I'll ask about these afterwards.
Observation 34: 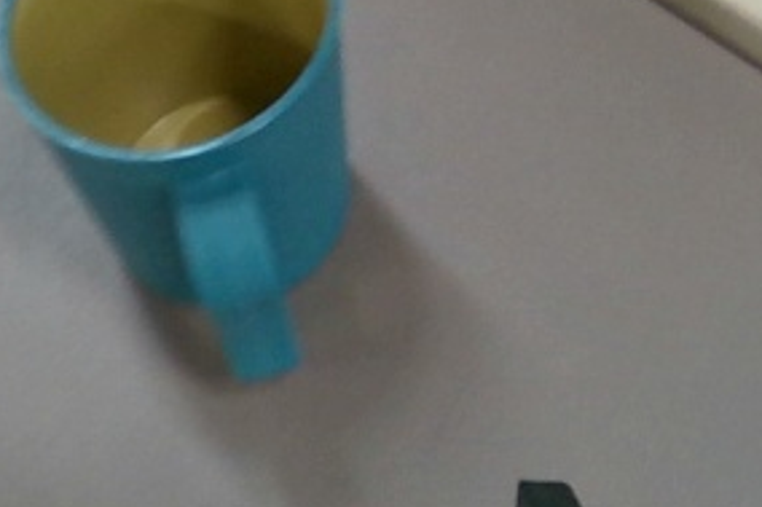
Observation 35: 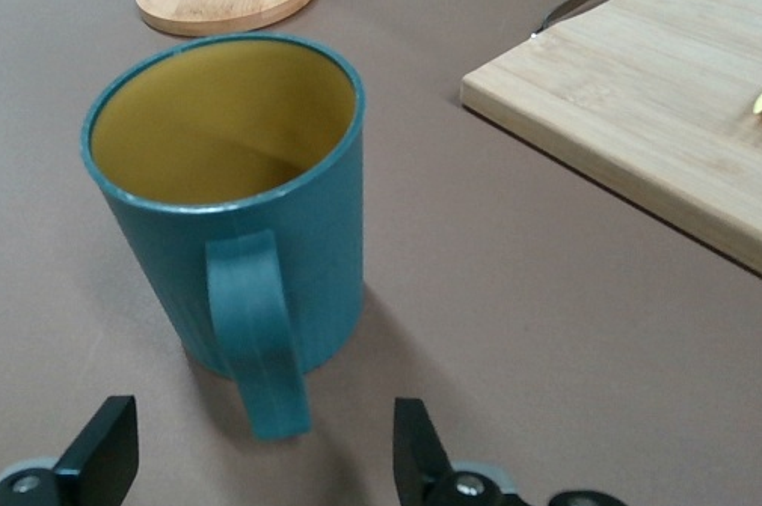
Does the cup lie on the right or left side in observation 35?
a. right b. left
b
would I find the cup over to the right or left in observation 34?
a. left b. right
a
